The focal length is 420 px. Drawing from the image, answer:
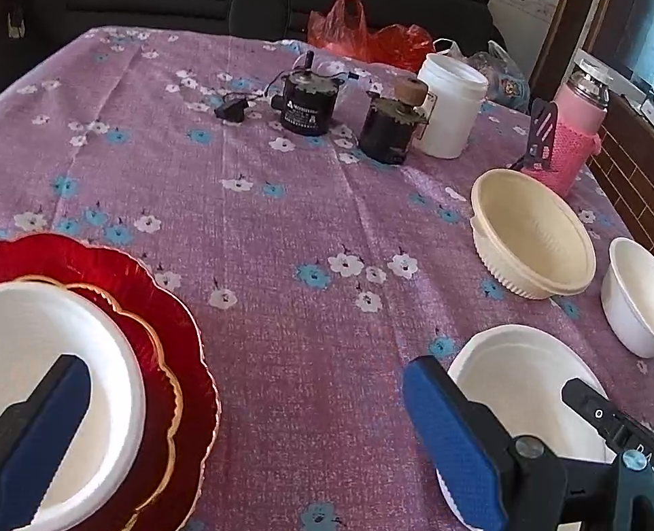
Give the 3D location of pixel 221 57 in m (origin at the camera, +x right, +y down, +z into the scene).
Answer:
(-0.144, -0.304, 0.542)

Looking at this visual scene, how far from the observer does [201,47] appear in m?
0.557

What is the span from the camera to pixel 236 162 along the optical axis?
37.7cm

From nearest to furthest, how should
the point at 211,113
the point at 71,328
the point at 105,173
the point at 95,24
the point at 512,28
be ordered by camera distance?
the point at 71,328 < the point at 105,173 < the point at 211,113 < the point at 95,24 < the point at 512,28

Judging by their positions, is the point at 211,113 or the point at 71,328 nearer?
the point at 71,328

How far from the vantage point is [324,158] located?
422mm

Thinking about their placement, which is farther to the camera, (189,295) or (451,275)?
(451,275)

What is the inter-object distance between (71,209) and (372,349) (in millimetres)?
251

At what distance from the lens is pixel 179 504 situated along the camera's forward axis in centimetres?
14.6

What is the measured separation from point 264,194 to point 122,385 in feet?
0.722

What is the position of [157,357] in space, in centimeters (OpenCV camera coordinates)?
(-8.6, 4.9, 20.0)

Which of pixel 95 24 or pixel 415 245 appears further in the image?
pixel 95 24

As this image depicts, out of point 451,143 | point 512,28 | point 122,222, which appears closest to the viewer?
point 122,222

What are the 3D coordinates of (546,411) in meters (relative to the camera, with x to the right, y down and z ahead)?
(0.160, 0.103, 0.255)

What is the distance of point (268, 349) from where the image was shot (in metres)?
0.257

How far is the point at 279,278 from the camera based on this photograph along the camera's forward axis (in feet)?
0.982

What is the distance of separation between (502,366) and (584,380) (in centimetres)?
7.0

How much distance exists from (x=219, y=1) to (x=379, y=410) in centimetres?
141.6

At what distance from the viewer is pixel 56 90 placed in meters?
0.388

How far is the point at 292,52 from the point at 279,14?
798mm

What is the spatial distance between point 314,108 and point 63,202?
0.269 meters

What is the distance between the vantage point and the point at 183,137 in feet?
1.262

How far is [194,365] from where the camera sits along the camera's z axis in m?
0.192
